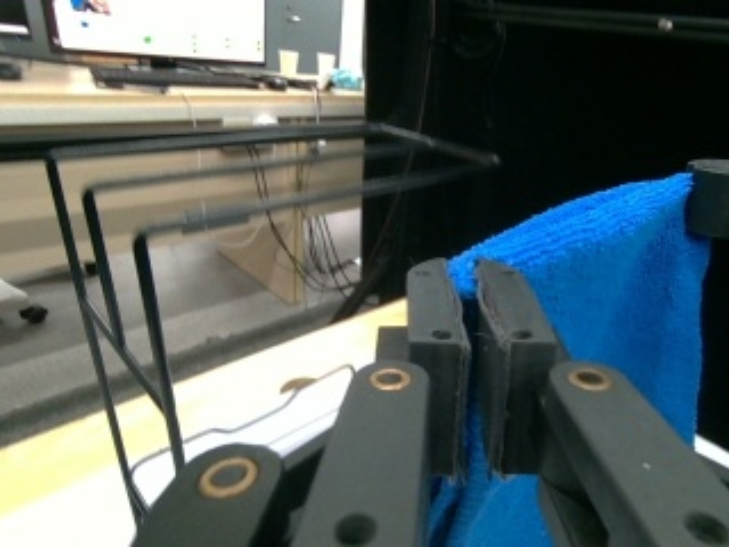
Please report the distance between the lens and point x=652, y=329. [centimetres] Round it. Roughly 17 centimetres from the viewpoint.
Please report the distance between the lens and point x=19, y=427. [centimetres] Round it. Roughly 125 centimetres from the viewpoint.
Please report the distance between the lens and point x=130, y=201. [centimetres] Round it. Roughly 136 centimetres from the viewpoint.
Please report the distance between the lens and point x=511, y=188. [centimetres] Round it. Roughly 141 centimetres from the viewpoint.
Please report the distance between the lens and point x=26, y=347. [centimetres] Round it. Roughly 151 centimetres from the viewpoint.
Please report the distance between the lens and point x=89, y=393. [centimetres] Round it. Roughly 136 centimetres from the viewpoint.
